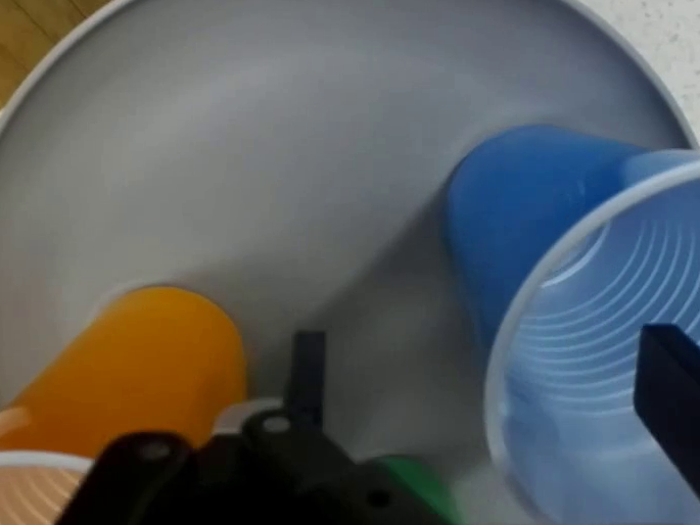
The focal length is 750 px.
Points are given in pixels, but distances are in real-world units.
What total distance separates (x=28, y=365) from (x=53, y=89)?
0.101 metres

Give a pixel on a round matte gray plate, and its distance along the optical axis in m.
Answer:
[260,129], 0.245 m

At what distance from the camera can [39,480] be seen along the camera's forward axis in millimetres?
228

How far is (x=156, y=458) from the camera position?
0.357 feet

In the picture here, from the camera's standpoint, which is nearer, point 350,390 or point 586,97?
point 586,97

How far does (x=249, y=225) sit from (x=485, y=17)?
10.2 cm

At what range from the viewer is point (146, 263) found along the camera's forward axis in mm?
260

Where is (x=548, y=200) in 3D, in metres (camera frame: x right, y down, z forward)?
(0.043, -0.014, 0.164)

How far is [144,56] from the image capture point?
0.229 m

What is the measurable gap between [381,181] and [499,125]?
43 millimetres

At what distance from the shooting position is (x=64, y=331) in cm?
26.6

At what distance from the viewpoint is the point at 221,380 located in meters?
0.225

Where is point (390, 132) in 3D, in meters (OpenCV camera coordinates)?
(0.013, -0.043, 0.248)

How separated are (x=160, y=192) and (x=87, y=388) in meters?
0.089

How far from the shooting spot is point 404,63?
239mm

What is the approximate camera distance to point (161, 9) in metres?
0.222

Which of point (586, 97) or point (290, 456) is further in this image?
point (586, 97)

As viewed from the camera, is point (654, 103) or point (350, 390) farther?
point (350, 390)
